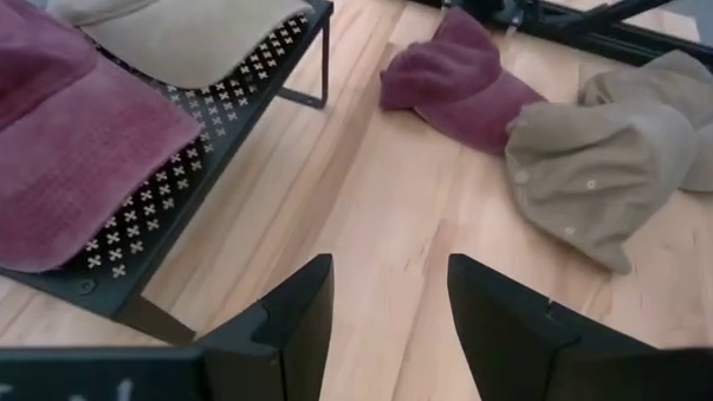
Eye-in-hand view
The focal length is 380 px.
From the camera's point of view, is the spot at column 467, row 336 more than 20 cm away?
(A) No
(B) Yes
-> (A) No
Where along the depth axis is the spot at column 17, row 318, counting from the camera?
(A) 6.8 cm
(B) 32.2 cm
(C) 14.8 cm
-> (B) 32.2 cm
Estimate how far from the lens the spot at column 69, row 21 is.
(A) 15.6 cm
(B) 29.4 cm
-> (B) 29.4 cm
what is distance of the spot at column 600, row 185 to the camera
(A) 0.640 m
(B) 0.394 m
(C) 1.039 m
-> (B) 0.394 m
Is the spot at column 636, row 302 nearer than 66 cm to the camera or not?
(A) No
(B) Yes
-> (B) Yes
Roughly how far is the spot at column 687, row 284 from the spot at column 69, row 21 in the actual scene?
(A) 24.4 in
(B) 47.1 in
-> (A) 24.4 in
